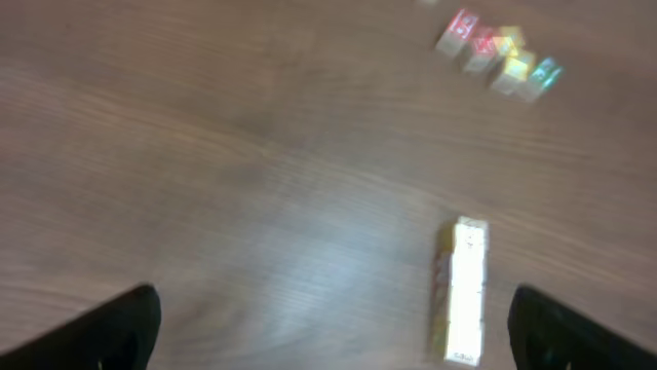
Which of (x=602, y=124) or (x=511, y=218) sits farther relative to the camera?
(x=602, y=124)

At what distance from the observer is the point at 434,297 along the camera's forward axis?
0.30 meters

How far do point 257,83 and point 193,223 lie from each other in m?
0.15

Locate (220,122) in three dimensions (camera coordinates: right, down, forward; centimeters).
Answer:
(-10.7, -6.1, 32.3)

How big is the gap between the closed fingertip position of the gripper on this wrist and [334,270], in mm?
208

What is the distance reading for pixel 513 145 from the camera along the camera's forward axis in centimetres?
37.5

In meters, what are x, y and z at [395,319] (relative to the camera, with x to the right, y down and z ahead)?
(0.058, 0.118, 0.295)

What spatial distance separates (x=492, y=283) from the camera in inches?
12.48

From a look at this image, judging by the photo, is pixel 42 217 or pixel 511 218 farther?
pixel 511 218

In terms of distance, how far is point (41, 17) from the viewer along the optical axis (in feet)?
1.07

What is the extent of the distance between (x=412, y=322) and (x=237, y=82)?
0.29m

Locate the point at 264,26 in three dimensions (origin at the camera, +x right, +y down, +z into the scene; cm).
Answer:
(-7.4, -17.8, 37.1)

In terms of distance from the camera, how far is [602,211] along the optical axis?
0.36m

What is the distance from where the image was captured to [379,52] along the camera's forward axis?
0.39 m

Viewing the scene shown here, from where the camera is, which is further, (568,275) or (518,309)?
(568,275)

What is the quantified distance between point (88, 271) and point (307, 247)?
179mm

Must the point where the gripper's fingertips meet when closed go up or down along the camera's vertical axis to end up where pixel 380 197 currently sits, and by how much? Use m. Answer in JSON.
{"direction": "up", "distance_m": 0.022}

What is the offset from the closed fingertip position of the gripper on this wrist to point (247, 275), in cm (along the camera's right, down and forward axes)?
(-7.0, 4.4, 19.2)

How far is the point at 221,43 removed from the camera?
353 mm

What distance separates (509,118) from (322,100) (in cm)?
22.1

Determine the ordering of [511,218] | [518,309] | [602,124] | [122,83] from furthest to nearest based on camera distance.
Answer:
[602,124]
[511,218]
[122,83]
[518,309]

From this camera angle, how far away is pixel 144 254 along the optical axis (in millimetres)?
280

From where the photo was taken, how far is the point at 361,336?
0.29 metres

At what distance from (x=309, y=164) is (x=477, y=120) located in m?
0.20

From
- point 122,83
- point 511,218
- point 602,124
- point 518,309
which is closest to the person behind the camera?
point 518,309

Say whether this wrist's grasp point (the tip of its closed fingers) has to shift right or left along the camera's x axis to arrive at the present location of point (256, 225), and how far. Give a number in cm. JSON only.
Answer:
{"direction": "left", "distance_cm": 6.6}

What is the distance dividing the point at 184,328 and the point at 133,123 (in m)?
0.19
